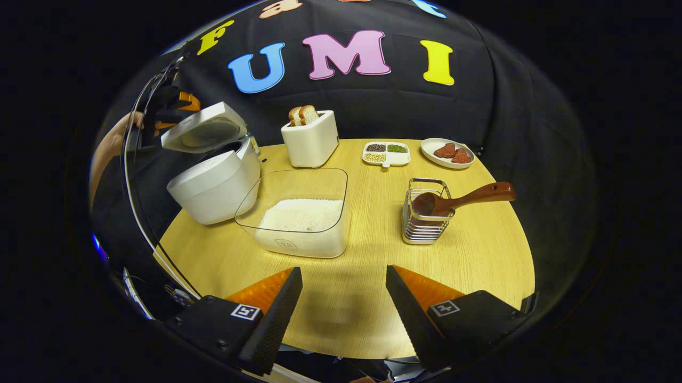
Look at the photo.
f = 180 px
[request] How far back from the lens is the spot at (287, 222), in cm? Tell me briefly.
[reply] The depth is 37.4cm.
[request] How far from the spot at (284, 266) is the spot at (292, 114), in cm? Tell me briefly.
[reply] roughly 47.8cm
[request] What distance is there between the spot at (267, 299) and the spot at (359, 106), in cm? Tell me briefly.
[reply] Roughly 81.2cm in a straight line.
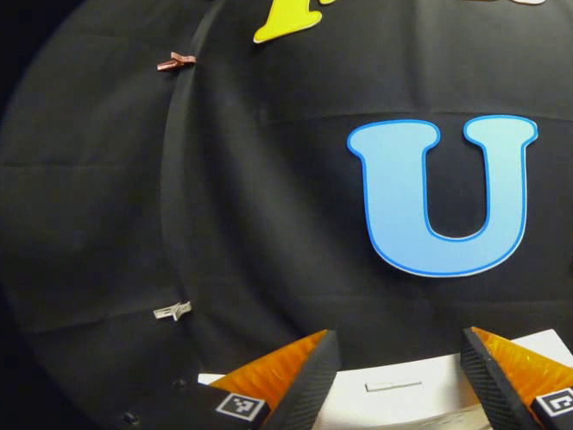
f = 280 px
[request] How far back from the lens is the spot at (323, 350), in cm? Tell me briefly.
[reply] The depth is 12.7cm.
[request] How far from the spot at (478, 245) is the spot at (323, 350), in cm? Tell me briefly.
[reply] roughly 36.7cm
[request] What distance is there between the spot at (263, 148) and the spot at (422, 116), in cm? Tell me briefly.
[reply] Roughly 31.3cm in a straight line.
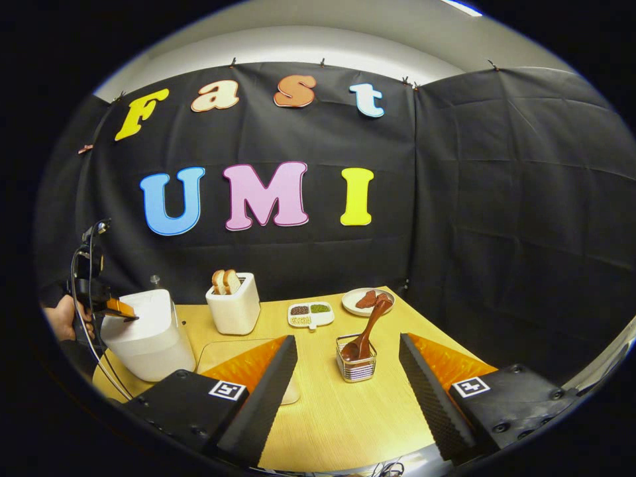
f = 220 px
[request] How far back from the lens is the spot at (295, 134), in cm? Tell me briefly.
[reply] The depth is 87.5cm.
[request] How far from the spot at (295, 134) is the spot at (252, 137), in cm? Tell me briefly.
[reply] roughly 20.2cm
[request] What distance is there between the spot at (405, 238) and the spot at (364, 201), in cm? Tell me briefly.
[reply] Roughly 34.4cm in a straight line.
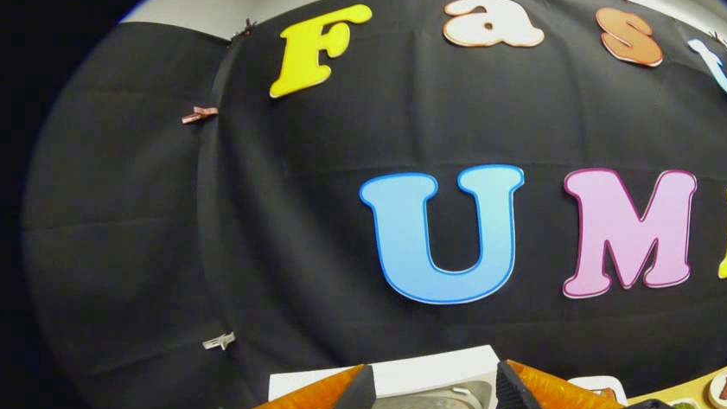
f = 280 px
[request] How far back from the lens is the spot at (562, 133), in cm? Tell me briefly.
[reply] The depth is 42.0cm.
[request] How far from the spot at (443, 398) is the spot at (347, 385), in cm? Tell me briefly.
[reply] roughly 15.9cm
[request] What distance is there between the spot at (401, 150) and the spot at (252, 159), in cm? Tell me briefly.
[reply] Roughly 37.4cm in a straight line.
